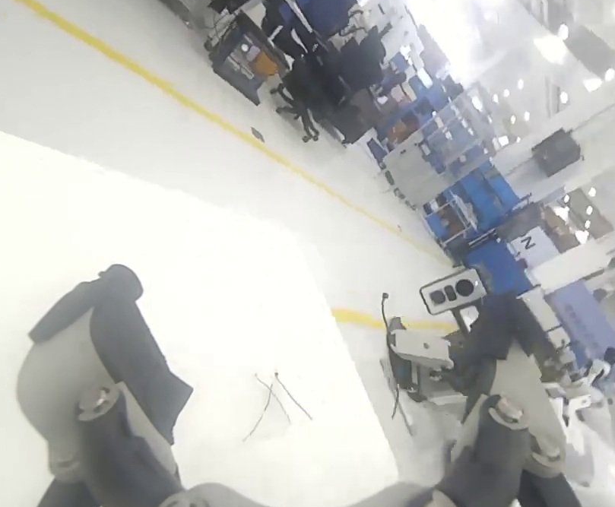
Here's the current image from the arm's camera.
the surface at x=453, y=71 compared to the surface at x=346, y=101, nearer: The surface at x=346, y=101
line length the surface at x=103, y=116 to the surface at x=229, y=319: 156 cm
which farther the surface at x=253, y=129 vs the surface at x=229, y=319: The surface at x=253, y=129
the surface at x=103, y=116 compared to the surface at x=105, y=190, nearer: The surface at x=105, y=190
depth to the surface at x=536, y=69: 619 cm
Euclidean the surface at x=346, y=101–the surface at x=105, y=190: 379 cm
